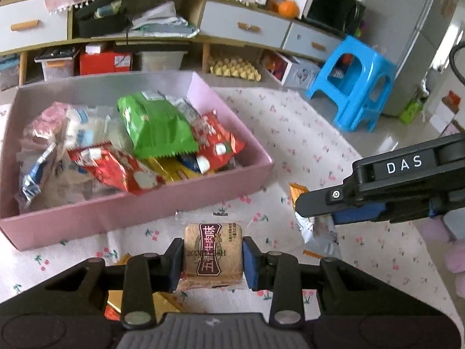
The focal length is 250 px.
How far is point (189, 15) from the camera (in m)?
0.944
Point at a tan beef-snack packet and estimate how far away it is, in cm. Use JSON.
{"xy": [213, 247], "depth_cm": 14.1}
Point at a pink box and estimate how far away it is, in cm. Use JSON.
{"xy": [46, 227], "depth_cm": 15.4}
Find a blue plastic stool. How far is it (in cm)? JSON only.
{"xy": [372, 67], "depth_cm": 95.2}
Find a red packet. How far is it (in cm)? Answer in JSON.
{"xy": [218, 145], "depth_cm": 23.5}
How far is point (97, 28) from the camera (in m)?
0.753
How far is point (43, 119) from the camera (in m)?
0.215
